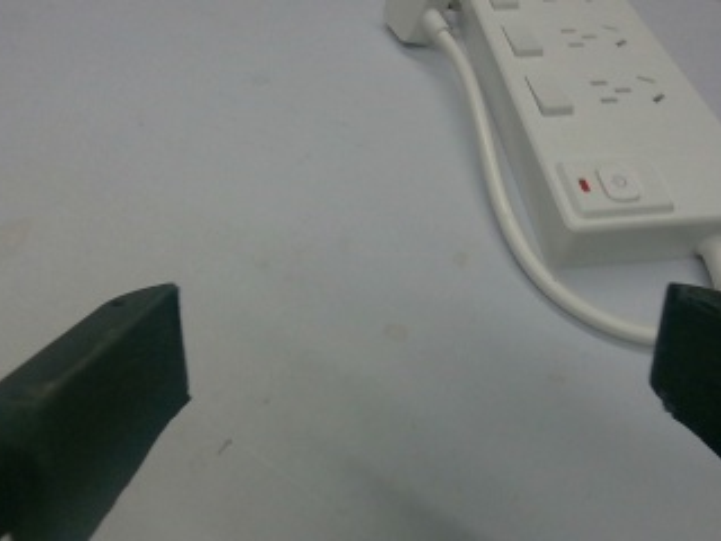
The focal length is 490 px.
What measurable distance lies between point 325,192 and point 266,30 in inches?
5.62

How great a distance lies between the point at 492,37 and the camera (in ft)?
0.816

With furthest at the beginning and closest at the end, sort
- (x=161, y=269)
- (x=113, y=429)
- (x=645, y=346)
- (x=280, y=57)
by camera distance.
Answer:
1. (x=280, y=57)
2. (x=161, y=269)
3. (x=645, y=346)
4. (x=113, y=429)

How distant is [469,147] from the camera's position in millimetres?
237

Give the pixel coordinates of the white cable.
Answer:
[526,255]

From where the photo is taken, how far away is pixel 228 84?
268 millimetres

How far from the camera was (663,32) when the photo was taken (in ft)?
0.957

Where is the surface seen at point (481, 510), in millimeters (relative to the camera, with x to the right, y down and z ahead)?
(36, 72, 146)

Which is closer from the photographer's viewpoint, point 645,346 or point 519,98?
point 645,346

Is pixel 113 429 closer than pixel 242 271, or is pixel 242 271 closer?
pixel 113 429

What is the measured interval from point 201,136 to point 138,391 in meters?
0.194

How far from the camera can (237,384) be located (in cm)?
17.0

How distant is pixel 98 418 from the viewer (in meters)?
0.067

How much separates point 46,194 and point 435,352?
0.186m

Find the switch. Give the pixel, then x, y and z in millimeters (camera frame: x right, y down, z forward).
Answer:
(613,188), at (97, -31, 184)

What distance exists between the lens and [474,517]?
14.5 centimetres

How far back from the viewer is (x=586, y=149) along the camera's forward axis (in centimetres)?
19.8

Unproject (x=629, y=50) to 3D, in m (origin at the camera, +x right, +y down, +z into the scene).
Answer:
(0.133, -0.109, 0.238)

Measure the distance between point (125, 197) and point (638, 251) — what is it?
0.717 ft
